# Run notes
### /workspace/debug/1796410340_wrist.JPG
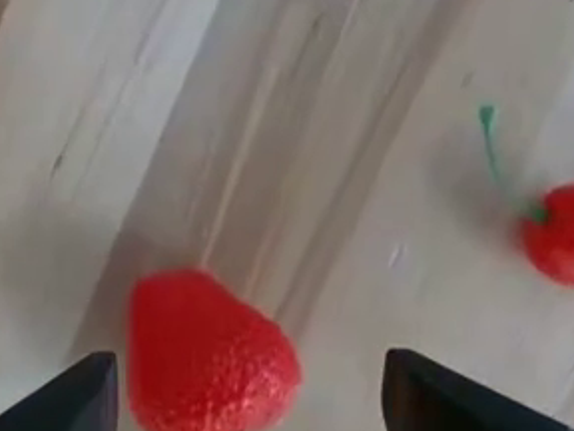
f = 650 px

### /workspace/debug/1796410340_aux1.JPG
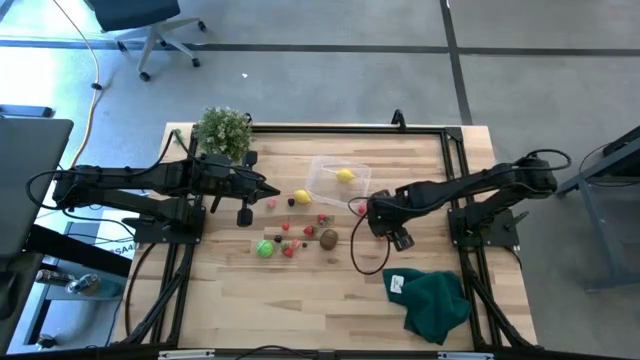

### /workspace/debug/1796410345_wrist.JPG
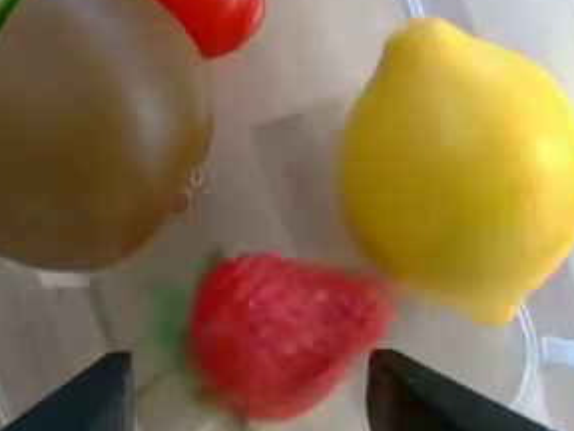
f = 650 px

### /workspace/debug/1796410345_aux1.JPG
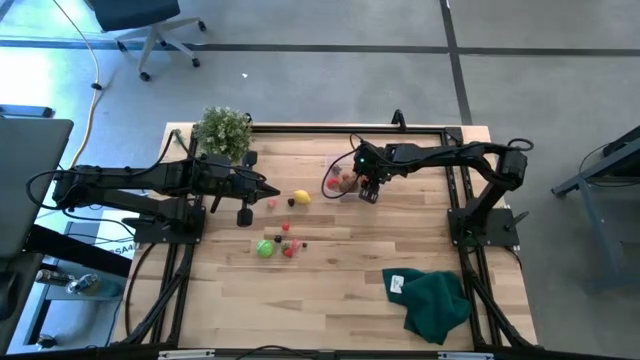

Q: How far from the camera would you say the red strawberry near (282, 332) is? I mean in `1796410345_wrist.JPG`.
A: ~5.0 inches.
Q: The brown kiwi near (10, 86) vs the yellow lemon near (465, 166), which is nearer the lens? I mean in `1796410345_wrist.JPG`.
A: The brown kiwi.
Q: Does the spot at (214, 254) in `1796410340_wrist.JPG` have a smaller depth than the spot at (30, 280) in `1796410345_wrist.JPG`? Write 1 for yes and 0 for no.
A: 0
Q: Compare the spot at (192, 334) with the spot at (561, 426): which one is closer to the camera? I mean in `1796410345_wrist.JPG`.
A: The spot at (192, 334).
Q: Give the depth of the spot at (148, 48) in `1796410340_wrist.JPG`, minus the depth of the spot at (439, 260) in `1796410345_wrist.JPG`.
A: 1.7 inches.
